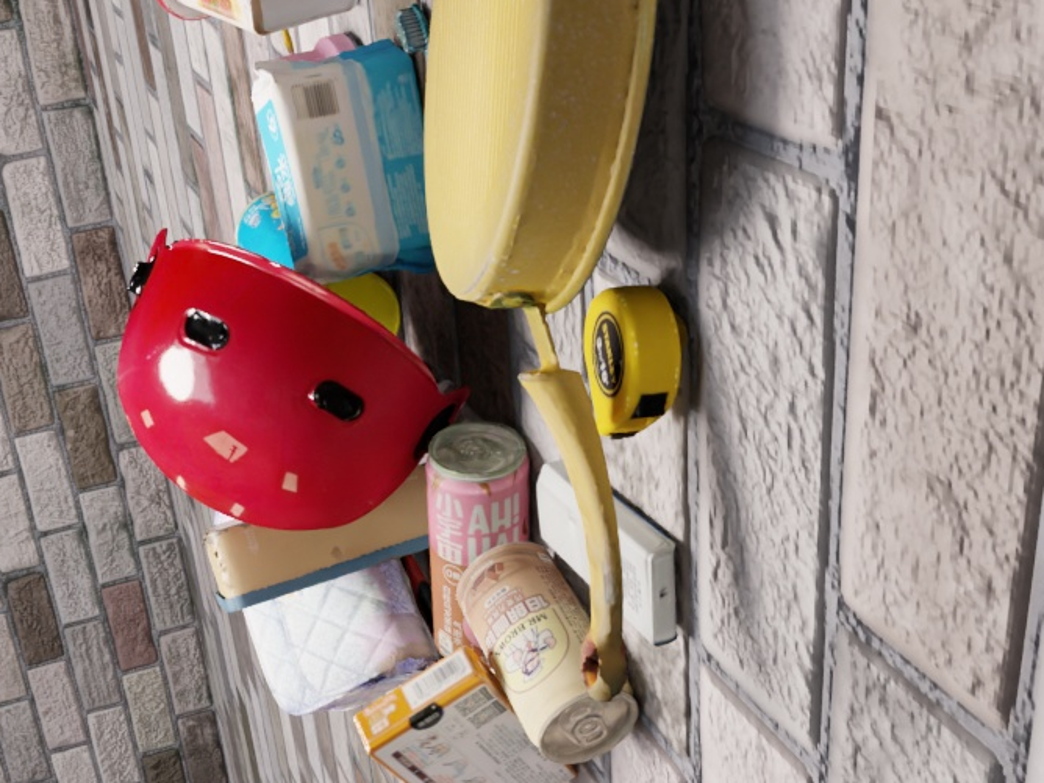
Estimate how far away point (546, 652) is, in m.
0.732
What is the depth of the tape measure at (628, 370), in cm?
59.1
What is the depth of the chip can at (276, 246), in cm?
105.8
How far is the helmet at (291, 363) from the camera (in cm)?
84.6
